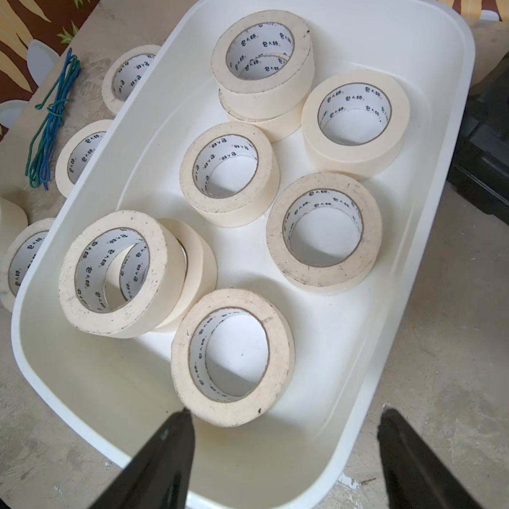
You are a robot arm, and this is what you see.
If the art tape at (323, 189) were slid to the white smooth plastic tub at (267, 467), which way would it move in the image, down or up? down
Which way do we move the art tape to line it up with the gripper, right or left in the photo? left
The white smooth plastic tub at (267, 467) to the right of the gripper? no
